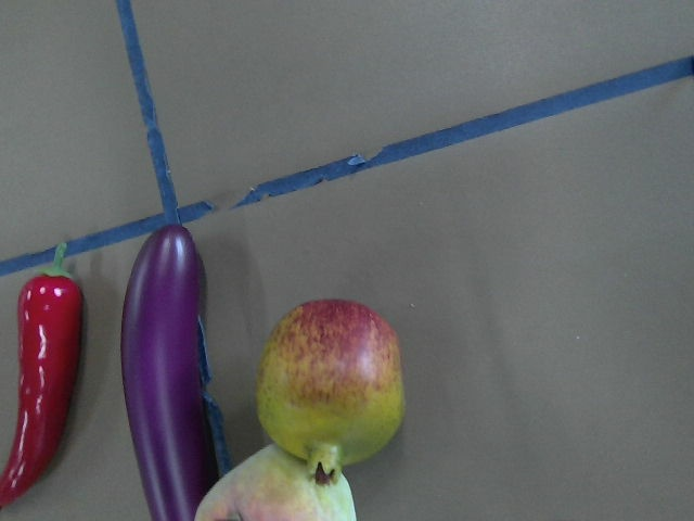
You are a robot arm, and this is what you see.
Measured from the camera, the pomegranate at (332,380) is 8.7in away.
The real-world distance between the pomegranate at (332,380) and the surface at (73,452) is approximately 8.7in.
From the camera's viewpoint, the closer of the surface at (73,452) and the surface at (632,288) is the surface at (632,288).
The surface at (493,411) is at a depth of 11.0in.
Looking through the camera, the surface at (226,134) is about 12.3in away.
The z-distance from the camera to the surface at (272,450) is 9.9in.
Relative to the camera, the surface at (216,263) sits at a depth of 12.3in.
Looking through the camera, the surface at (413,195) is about 11.3in away.
